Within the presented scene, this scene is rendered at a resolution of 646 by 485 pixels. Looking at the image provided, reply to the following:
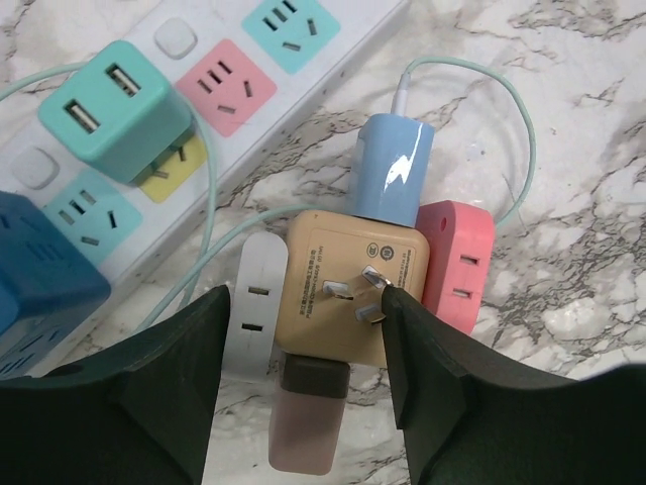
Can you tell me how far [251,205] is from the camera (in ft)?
0.686

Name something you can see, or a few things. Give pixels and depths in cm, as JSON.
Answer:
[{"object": "dark blue cube", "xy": [39, 273], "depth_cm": 13.3}, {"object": "teal cube plug", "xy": [126, 111], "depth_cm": 13.1}, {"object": "blue charger", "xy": [391, 181], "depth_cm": 15.4}, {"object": "pink block", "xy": [456, 258], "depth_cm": 14.7}, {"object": "socket", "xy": [227, 86], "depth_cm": 17.8}, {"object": "tan adapter", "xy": [348, 294], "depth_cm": 15.1}]

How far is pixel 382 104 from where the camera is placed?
0.708 feet

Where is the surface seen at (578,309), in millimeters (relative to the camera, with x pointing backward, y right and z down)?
(-223, 144, 35)

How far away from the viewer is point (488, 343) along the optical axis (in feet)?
0.718

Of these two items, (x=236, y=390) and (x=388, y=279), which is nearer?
(x=388, y=279)

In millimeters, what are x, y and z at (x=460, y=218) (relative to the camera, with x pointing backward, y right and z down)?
(-149, 51, -11)

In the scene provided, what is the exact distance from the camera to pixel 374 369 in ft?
0.700

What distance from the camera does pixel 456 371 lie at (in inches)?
3.02

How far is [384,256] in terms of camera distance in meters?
0.153

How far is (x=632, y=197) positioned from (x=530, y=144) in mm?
69

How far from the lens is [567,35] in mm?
225

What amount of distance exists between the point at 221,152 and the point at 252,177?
0.108 feet

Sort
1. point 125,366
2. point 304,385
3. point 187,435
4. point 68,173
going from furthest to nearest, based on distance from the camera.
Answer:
point 68,173
point 304,385
point 187,435
point 125,366

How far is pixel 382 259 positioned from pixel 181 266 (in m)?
0.111

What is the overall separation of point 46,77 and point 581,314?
0.316 m

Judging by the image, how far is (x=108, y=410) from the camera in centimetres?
6.4

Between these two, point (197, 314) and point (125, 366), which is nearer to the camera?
point (125, 366)
